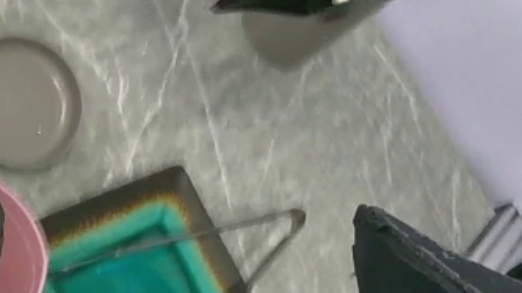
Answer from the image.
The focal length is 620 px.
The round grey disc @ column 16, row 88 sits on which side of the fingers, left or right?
Left, judging by the image.

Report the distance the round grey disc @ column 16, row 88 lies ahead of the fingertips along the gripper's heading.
Still 0.289 meters.

